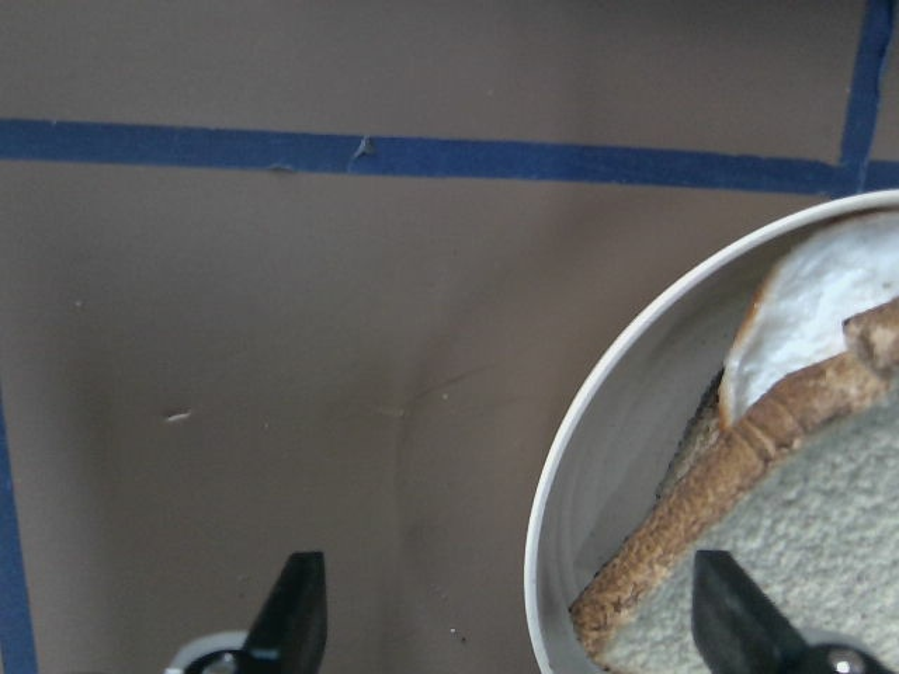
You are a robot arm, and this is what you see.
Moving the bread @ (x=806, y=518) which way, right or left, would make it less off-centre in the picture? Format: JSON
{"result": "left"}
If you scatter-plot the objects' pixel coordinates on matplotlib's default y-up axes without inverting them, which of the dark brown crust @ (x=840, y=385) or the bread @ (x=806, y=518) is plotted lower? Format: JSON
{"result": "the dark brown crust"}
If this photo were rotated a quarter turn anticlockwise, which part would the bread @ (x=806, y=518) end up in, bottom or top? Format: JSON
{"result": "top"}
